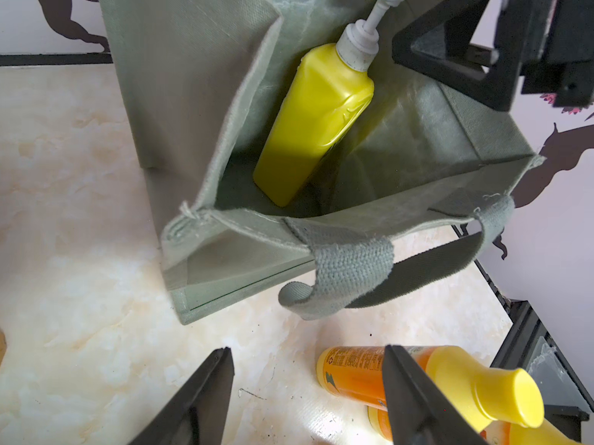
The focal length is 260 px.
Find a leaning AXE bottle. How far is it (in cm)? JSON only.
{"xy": [313, 118], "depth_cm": 26.4}
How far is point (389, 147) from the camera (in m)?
0.271
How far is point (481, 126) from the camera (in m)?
0.204
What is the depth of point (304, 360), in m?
0.341
